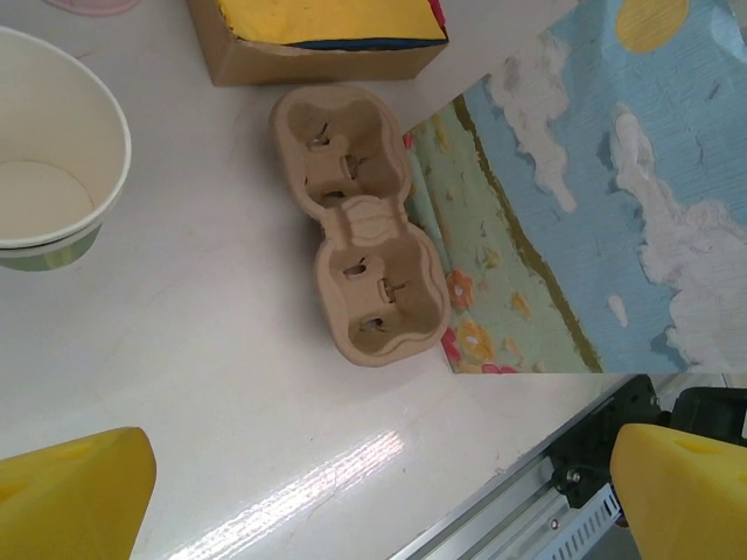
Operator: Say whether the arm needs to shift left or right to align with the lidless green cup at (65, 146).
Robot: Left
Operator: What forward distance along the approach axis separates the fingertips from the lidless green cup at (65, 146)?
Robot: 183 mm
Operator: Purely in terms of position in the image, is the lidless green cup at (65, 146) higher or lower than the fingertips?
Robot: Higher
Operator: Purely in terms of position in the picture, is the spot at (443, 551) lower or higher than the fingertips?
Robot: Lower
